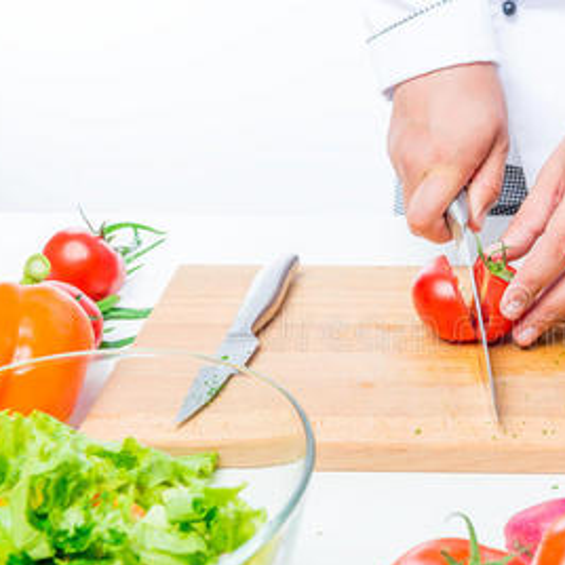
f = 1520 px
| the large kitchen knife seen at x=469, y=260 depth estimate | 0.961 m |
| the red tomato seen at x=454, y=306 observed depth | 0.971 m |
| viewer distance to the wooden cutting board | 0.941 m |
| the point at x=355, y=471 distance to camera | 0.885 m |
| the point at x=154, y=542 camera depth | 0.708 m |
| the point at x=1, y=296 camera range | 0.885 m |
| sensor-to-point at x=41, y=431 distance | 0.764 m |
